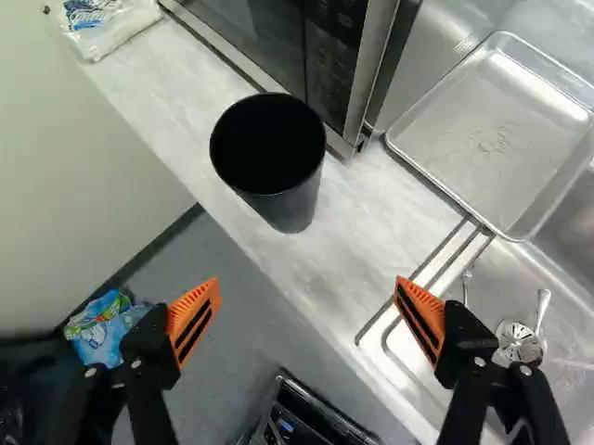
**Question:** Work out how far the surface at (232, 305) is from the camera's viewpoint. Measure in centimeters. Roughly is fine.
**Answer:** It's 112cm away.

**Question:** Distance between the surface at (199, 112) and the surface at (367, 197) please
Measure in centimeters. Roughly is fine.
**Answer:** I get 30cm.

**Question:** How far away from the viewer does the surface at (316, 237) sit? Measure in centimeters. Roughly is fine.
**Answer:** Approximately 31cm.

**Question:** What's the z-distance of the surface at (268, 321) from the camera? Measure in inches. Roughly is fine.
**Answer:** Maybe 43in.

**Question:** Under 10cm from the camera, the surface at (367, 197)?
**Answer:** No.

